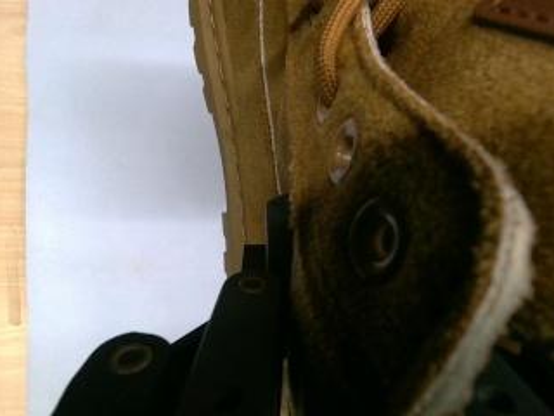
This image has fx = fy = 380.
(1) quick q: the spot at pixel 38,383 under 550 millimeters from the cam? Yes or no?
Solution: yes
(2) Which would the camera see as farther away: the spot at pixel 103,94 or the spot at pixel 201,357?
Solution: the spot at pixel 103,94
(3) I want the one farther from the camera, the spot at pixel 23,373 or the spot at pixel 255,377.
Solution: the spot at pixel 23,373
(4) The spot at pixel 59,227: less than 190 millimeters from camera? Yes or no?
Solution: no
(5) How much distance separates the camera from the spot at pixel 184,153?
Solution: ~344 millimeters
